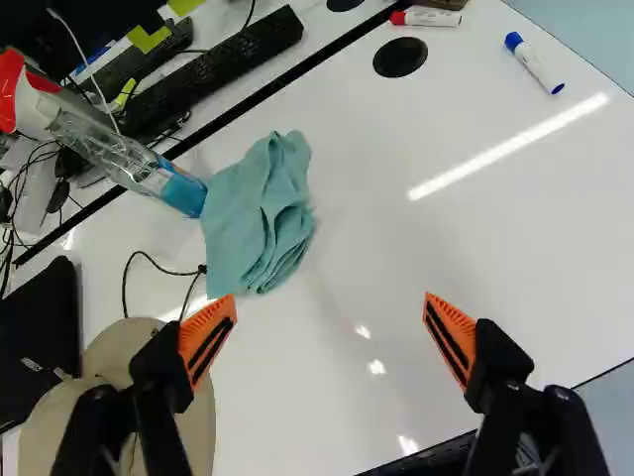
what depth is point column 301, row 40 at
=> Roughly 47.9 cm
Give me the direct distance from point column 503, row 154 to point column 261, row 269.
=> Roughly 36.2 cm
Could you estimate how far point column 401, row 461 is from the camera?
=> Roughly 25.0 cm
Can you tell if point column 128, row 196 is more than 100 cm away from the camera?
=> No
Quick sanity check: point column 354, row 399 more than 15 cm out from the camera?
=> Yes
